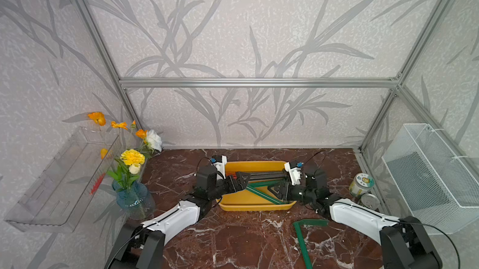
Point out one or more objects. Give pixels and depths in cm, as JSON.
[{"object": "artificial flower bouquet", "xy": [133, 156], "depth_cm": 77.2}, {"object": "blue glass flower vase", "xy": [134, 200], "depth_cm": 88.1}, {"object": "white wire mesh basket", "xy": [450, 204], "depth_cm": 60.8}]
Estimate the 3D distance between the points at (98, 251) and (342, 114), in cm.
122.8
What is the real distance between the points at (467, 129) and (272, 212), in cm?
71.6
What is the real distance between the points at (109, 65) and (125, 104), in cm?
18.2
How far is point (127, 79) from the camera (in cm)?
95.4
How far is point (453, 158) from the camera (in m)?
0.688
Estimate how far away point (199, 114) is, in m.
1.114
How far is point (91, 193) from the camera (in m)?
0.664
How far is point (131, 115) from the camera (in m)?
1.066
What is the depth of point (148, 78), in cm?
95.9
